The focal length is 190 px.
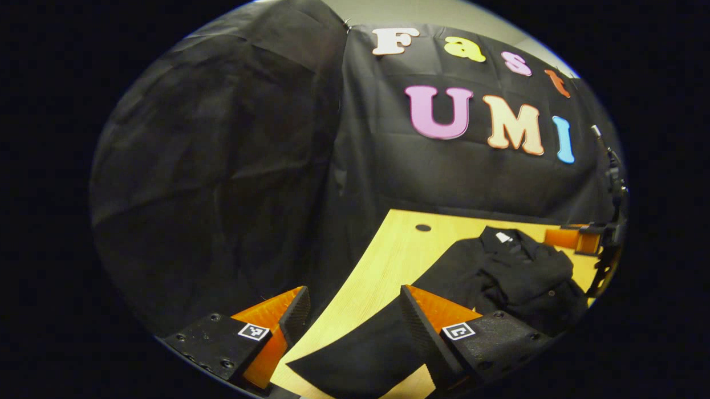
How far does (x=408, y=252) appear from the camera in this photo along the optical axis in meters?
0.392

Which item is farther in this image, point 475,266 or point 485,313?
point 475,266

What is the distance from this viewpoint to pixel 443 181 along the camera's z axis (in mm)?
752

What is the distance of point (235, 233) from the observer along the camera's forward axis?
28.3cm

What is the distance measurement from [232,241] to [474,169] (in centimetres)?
89.6

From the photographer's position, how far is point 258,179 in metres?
0.336

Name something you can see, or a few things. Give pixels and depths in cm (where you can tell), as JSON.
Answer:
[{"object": "wooden table", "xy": [390, 252], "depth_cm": 39.5}, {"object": "black jacket", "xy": [504, 275]}]

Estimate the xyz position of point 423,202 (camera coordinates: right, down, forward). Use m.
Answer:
(0.329, 0.016, 0.826)

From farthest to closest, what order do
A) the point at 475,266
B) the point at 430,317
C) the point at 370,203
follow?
the point at 370,203 > the point at 475,266 > the point at 430,317

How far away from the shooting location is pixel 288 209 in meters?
0.450

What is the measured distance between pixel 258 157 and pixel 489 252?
1.891ft

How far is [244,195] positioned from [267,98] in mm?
251

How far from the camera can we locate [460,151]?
2.213ft

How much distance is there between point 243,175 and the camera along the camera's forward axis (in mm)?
296

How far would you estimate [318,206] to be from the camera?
70.3 centimetres

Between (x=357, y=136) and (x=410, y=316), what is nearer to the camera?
(x=410, y=316)

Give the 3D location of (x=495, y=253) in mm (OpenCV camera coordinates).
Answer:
(332, 144, 311)

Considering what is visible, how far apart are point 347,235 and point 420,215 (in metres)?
0.464
